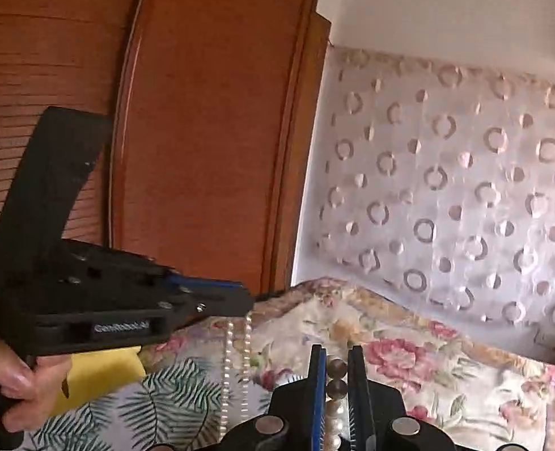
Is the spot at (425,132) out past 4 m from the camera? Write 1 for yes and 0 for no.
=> 0
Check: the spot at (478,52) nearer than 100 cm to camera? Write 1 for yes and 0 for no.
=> 0
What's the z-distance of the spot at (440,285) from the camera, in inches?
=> About 76.3 in.
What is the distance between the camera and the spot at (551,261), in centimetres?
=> About 148.7 cm.
